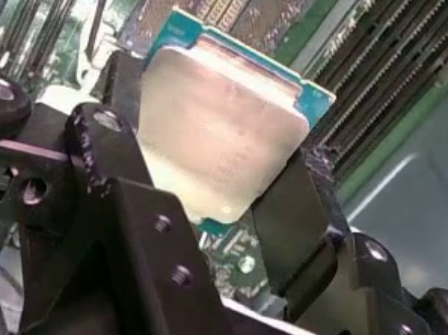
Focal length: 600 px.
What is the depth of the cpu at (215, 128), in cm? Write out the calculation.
True span ≈ 4.2 cm
Edges: (141, 83), (282, 168)
Apparent span = √((282 - 141)² + (168 - 83)²) = 165 px
Distance = focal length × true span / apparent span = 600 × 4.2 / 165 = 15.3 cm
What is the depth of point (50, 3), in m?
0.199
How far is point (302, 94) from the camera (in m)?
0.143
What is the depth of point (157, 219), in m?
0.087
